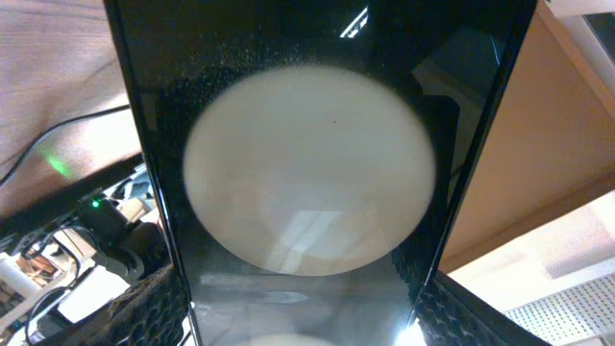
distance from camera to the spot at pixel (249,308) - 95 millimeters
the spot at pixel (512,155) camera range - 807 millimeters
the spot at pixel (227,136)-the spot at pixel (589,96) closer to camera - the spot at pixel (227,136)
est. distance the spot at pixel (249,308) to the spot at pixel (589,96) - 955 millimeters
